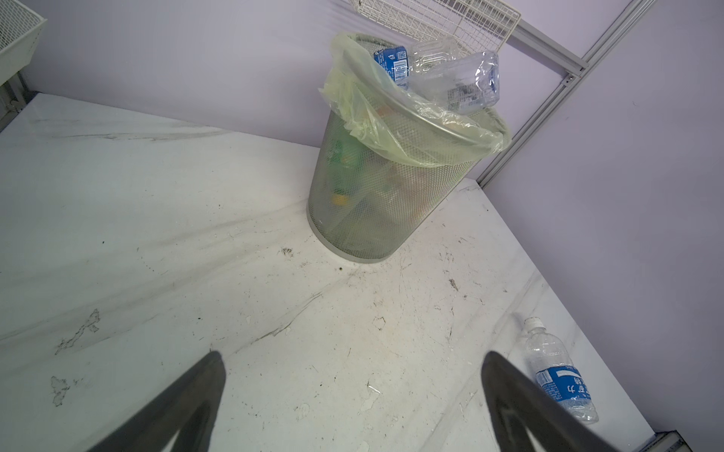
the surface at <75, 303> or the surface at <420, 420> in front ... The surface at <75, 303>.
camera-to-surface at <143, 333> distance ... 301 mm.
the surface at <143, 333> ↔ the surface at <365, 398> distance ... 287 mm.
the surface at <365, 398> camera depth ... 347 mm.
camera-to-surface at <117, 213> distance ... 373 mm.
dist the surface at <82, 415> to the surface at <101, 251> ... 181 mm.
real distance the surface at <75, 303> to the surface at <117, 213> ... 130 mm.
